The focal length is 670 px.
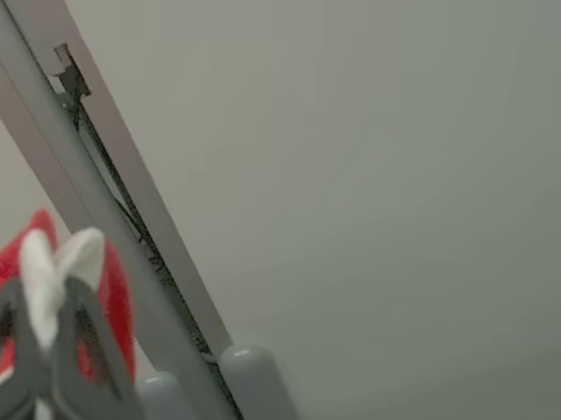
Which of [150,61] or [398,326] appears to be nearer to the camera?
[150,61]

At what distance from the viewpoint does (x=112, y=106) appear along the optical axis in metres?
0.409

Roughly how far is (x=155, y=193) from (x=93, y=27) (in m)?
0.117

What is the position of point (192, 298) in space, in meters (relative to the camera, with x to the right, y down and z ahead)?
(-0.062, 0.064, 0.498)

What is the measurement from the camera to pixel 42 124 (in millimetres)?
410

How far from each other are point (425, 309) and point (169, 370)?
193 mm

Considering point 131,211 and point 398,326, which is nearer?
point 131,211

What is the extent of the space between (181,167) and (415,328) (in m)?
0.223

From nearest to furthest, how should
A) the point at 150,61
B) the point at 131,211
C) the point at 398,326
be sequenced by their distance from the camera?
the point at 150,61, the point at 131,211, the point at 398,326

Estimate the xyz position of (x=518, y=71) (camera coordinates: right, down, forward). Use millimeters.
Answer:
(128, -78, 449)

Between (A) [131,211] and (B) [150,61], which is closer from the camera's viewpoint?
(B) [150,61]

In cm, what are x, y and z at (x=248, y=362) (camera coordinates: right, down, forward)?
(-2.4, 11.7, 53.1)

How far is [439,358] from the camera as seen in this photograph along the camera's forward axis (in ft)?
1.857

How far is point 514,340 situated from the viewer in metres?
0.566

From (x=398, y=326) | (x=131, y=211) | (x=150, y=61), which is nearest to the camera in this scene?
(x=150, y=61)

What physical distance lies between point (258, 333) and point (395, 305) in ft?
0.323

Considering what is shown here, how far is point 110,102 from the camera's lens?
408 millimetres

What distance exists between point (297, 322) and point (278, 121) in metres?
0.166

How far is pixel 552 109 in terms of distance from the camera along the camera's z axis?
466mm

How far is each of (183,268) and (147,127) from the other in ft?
0.370

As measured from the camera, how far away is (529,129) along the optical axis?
1.546 ft

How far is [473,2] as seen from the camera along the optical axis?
0.421 m

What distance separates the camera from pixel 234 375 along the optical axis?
1.750 ft
